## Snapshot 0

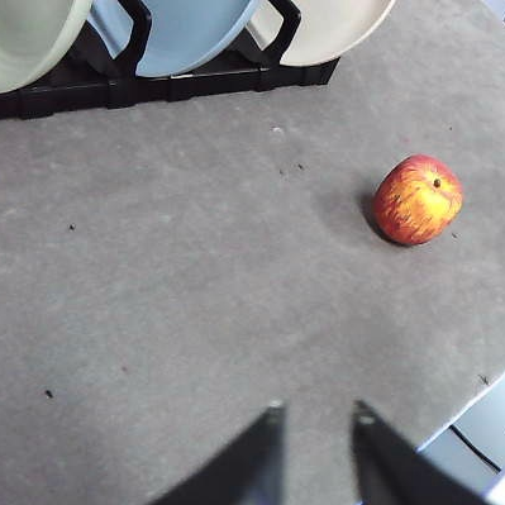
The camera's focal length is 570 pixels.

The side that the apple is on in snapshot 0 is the right.
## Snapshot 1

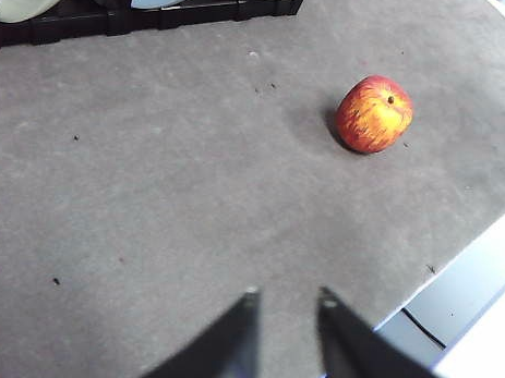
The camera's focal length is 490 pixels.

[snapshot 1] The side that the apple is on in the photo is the right.
